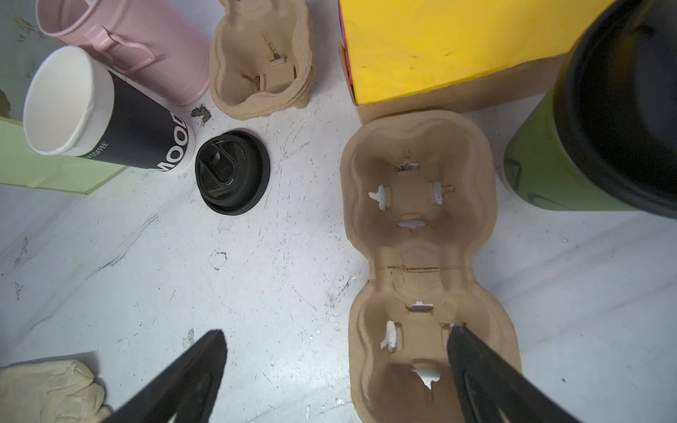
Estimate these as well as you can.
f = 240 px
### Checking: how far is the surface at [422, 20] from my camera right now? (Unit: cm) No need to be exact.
Maybe 18 centimetres.

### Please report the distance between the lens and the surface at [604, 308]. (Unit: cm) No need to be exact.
Roughly 17 centimetres from the viewpoint.

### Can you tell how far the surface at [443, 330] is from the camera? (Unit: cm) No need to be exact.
Looks like 19 centimetres.

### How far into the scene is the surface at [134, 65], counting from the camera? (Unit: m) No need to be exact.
Looks like 0.23 metres.

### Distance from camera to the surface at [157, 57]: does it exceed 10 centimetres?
yes

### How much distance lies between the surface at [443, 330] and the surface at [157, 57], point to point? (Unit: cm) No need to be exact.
It's about 36 centimetres.

